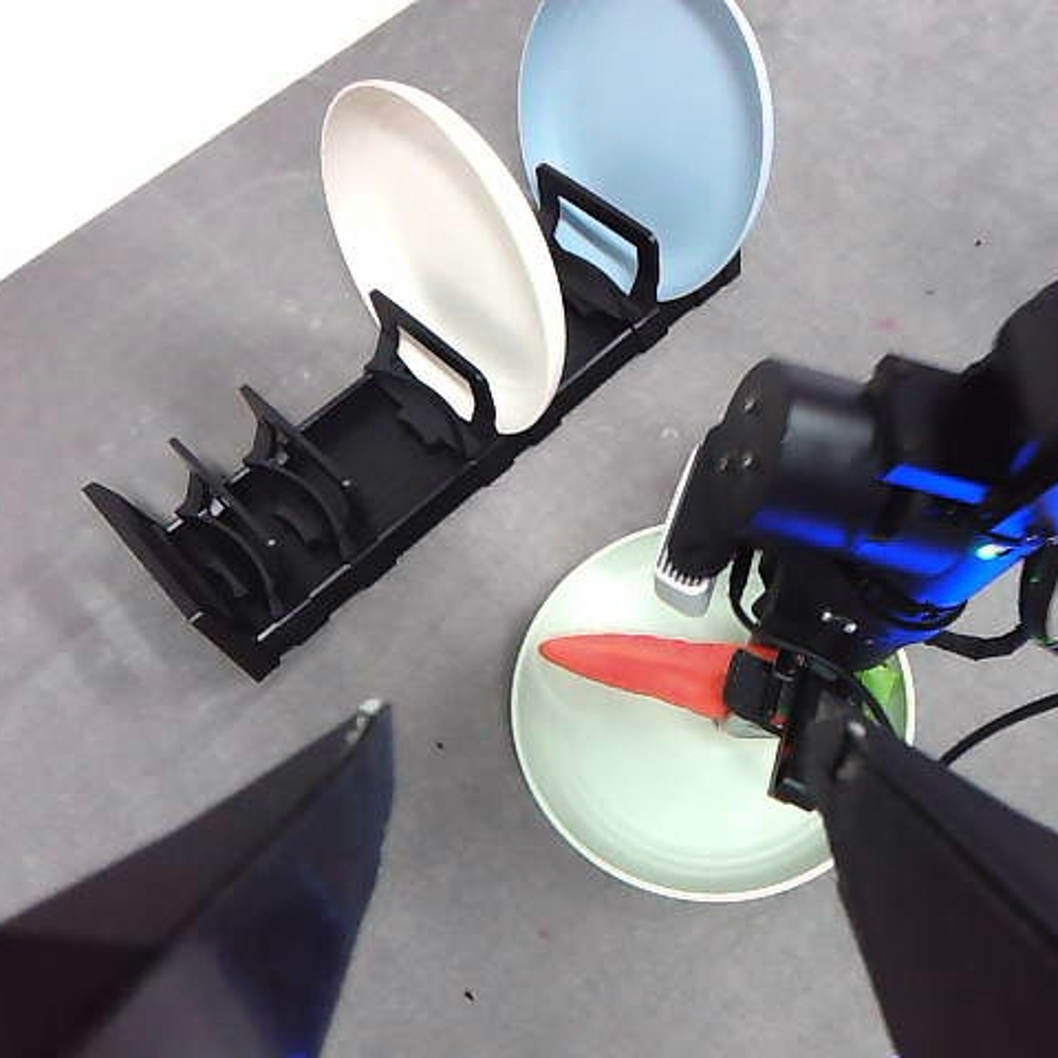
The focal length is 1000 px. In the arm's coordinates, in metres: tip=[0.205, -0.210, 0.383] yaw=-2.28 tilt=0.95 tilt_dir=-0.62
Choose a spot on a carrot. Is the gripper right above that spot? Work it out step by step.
Carrot: pixel (620, 664)
Going straight down, the gripper lands: below the image
Error right in the image ≈ -0.035 m
Error up in the image ≈ 0.176 m
Image right, in the arm's axes = (cos(yaw), sin(yaw)) = (cos(-2.28), sin(-2.28)) = (-0.651, -0.759)
Image up, in the arm's axes = (-sin(yaw), cos(yaw)) = (0.759, -0.651)
Move = error right × image right + error up × image up = -0.035 × (-0.651, -0.759) + 0.176 × (0.759, -0.651) = (0.156, -0.088) m
Goal = tip + move = (0.205, -0.210) + (0.156, -0.088) = (0.361, -0.298) m
Distance to move = √(0.156² + (-0.088)²) = 0.179 m
Lined up (within 0.02 m)? 0.179 ≥ 0.02, so no
